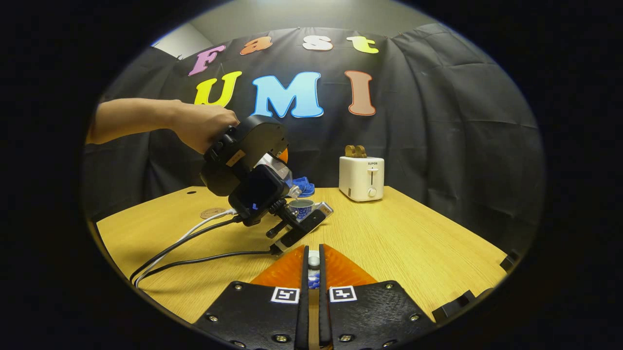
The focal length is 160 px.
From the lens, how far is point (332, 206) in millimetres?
483

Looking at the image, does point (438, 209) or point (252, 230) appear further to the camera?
point (438, 209)

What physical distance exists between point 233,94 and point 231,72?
20.0 centimetres

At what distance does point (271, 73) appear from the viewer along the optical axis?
611 mm

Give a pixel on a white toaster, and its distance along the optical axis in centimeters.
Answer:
[361, 178], 49.0 centimeters

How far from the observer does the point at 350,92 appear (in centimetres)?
65.3

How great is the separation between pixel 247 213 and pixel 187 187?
2.974ft

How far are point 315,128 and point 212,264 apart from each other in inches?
26.75

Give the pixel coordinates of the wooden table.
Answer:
[414, 243]

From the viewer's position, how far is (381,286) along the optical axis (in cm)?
6.2

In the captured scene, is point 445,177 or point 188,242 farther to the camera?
point 445,177

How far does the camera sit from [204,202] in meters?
0.498

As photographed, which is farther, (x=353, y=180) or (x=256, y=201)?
(x=353, y=180)

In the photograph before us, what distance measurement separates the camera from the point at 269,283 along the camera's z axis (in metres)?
0.078

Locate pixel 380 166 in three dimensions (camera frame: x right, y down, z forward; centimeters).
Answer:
(22.7, -4.9, 48.2)

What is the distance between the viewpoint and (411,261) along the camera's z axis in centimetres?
18.3

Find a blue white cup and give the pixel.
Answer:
[313, 263]

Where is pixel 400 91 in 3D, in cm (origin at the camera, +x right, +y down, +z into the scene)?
(48.7, -54.6, 62.7)

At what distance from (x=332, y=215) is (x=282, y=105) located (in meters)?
0.592

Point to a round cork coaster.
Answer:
[212, 212]

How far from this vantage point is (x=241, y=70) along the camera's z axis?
59.2 cm
